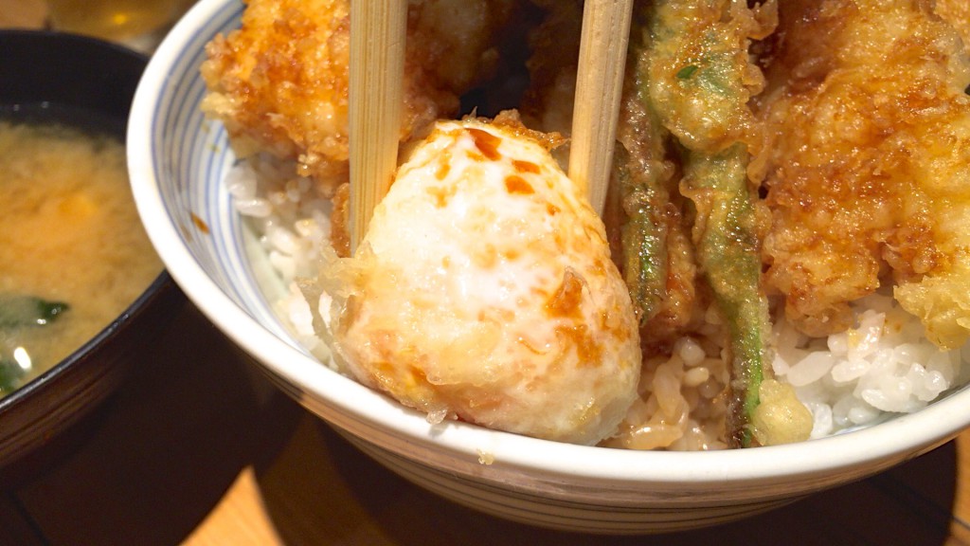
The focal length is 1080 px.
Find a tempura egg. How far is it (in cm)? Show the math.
Position in the image: (489, 290)
Endpoints: (399, 168), (597, 439)
Apparent span = sqrt((597 - 399)^2 + (439 - 168)^2) = 336 px
Actual span ≈ 5.4 cm
Depth = focal length * actual span / apparent span = 1080 * 5.4 / 336 = 17.4 cm
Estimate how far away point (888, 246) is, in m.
0.208
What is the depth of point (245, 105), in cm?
23.3
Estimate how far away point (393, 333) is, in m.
0.172
